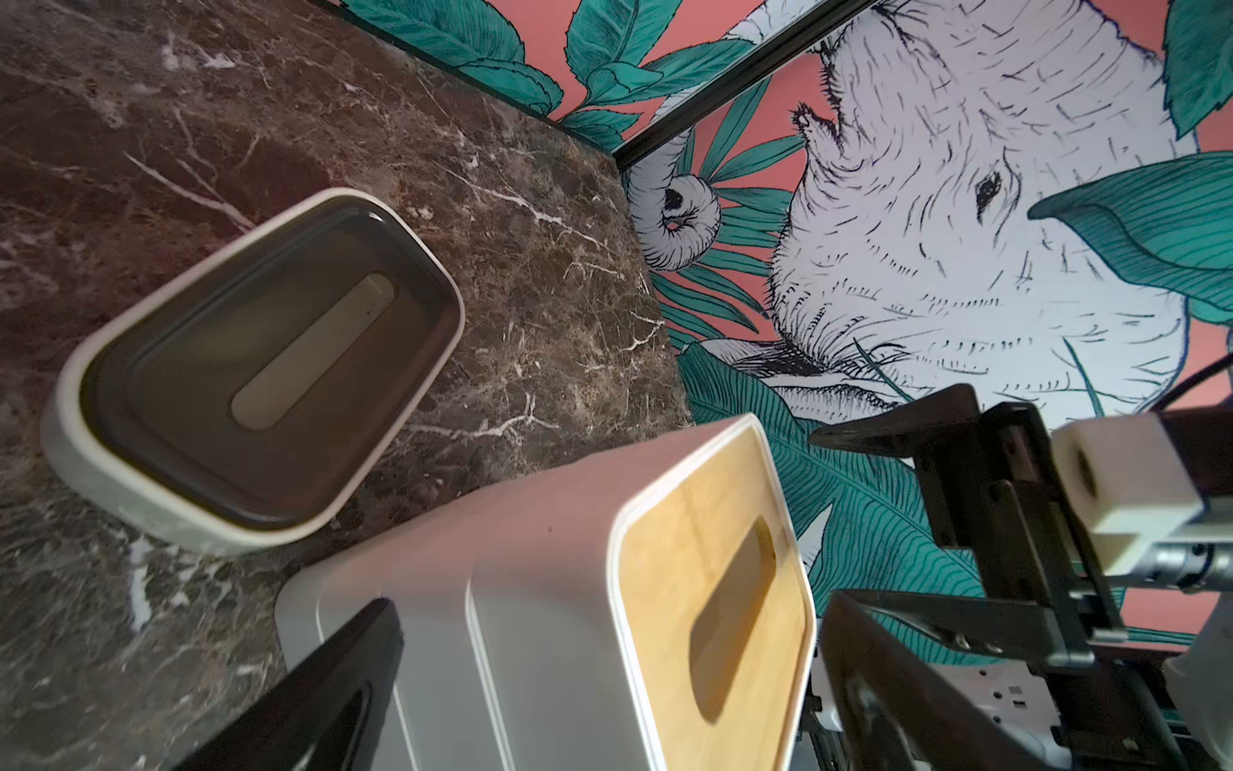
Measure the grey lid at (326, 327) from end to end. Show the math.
Actual size ≈ 18.6 cm
Edges: (157, 480), (418, 245)
Size in the image = sqrt((418 - 157)^2 + (480 - 245)^2) = 351 px
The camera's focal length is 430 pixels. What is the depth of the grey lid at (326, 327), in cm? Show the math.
Depth = focal length * actual size / size in the image = 430 * 18.6 / 351 = 22.8 cm
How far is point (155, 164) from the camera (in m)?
0.254
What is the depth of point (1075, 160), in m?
0.532
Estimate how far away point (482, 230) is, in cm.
45.9
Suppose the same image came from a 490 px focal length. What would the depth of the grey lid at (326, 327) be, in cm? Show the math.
Depth = focal length * actual size / size in the image = 490 * 18.6 / 351 = 26.0 cm
